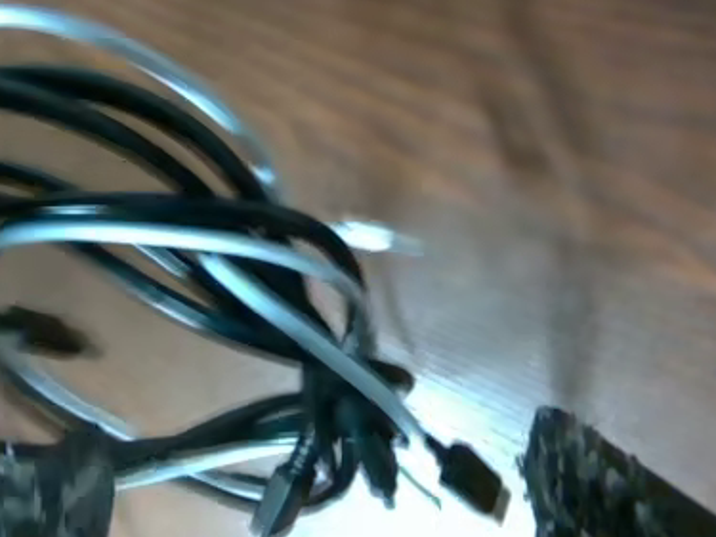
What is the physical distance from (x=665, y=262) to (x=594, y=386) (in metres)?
0.05

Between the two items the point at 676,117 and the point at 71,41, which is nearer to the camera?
the point at 676,117

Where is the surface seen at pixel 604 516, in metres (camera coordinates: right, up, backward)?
(0.028, -0.028, -0.073)

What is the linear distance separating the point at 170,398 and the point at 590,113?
254 millimetres

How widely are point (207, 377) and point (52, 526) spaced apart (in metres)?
0.26

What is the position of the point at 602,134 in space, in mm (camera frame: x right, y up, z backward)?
(92, 50, -241)

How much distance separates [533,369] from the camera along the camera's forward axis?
0.26m

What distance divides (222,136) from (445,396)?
6.74 inches

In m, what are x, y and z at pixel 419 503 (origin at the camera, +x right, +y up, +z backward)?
(0.026, -0.103, -0.278)

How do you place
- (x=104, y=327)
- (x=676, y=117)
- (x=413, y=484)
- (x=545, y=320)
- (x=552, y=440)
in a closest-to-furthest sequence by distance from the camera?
(x=552, y=440), (x=676, y=117), (x=545, y=320), (x=413, y=484), (x=104, y=327)

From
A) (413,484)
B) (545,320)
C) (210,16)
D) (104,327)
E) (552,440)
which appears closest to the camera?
(552,440)

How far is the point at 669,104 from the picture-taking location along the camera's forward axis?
23.1 centimetres

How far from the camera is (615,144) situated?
239 millimetres

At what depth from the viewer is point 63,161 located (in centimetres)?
37.6

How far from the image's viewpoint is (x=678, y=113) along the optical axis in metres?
0.23

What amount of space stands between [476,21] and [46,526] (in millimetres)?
246

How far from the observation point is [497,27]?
0.842 ft

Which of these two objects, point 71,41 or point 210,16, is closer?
point 210,16

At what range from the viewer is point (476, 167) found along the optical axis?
0.26 m

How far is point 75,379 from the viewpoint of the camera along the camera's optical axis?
37.7cm

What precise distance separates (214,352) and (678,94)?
23.9 cm

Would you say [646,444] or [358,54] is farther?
[358,54]

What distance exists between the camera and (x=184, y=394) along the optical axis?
0.34m
